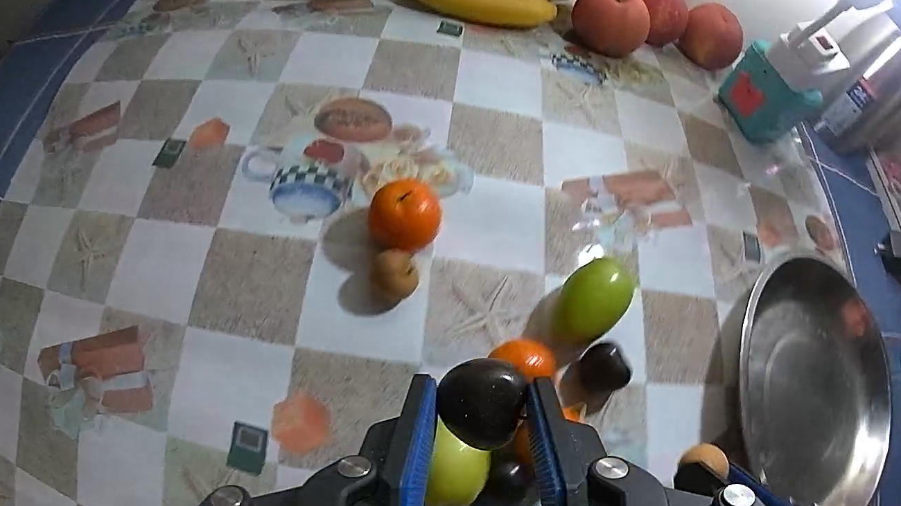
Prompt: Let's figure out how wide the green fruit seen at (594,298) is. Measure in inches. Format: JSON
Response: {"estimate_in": 1.4}

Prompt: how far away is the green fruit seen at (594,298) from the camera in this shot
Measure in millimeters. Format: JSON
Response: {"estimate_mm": 214}

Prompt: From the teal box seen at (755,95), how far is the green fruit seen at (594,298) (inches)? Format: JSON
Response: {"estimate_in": 12.1}

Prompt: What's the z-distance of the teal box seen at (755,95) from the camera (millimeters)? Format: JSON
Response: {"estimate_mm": 326}

